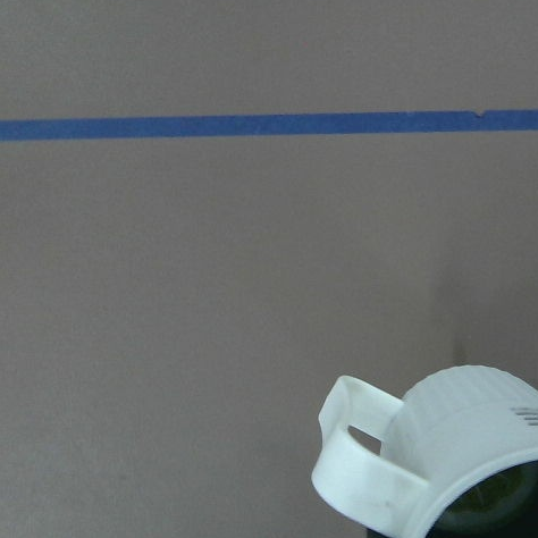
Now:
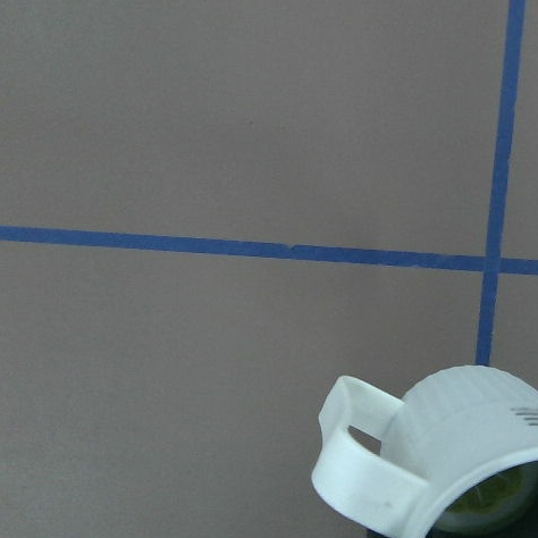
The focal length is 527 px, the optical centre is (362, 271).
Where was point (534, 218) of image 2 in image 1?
out of view
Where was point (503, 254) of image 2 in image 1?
out of view
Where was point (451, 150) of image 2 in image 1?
out of view
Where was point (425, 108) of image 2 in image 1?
out of view
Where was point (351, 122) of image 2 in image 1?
out of view
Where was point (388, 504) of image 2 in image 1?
moved
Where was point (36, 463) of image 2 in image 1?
[128, 427]
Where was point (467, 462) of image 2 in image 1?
moved
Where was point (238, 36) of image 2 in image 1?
out of view
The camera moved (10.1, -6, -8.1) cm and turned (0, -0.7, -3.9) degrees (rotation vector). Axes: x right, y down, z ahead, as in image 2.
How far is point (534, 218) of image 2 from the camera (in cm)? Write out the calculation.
Same point in image 1: out of view, so can't triangulate
Estimated depth: about 34.1 cm
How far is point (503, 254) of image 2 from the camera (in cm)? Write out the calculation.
Same point in image 1: out of view, so can't triangulate
Estimated depth: about 34.5 cm
